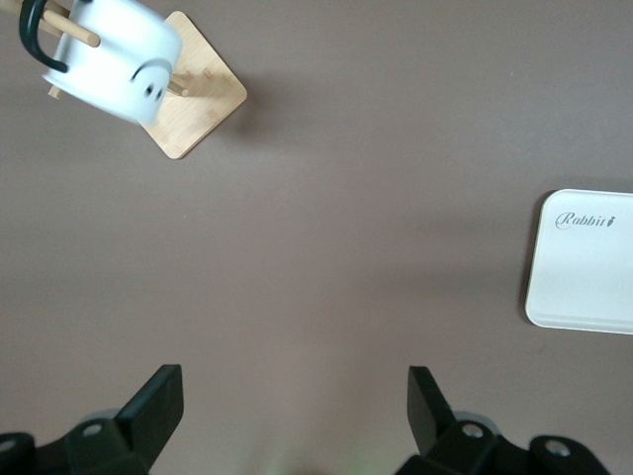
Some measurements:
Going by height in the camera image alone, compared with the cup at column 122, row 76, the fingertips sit lower.
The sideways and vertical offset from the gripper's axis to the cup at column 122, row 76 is 15.3 centimetres to the left and 18.5 centimetres up.
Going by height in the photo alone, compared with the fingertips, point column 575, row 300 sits higher.
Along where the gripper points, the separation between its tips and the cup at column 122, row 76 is 16.7 centimetres.
